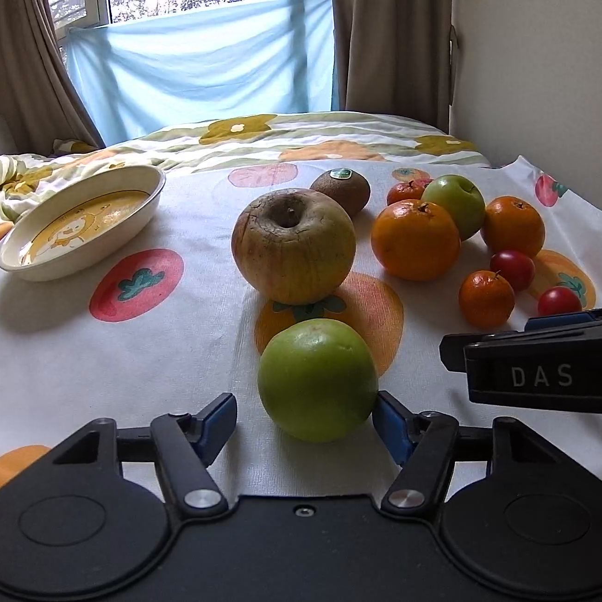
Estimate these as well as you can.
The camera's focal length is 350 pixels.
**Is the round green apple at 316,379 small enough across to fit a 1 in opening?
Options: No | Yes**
No

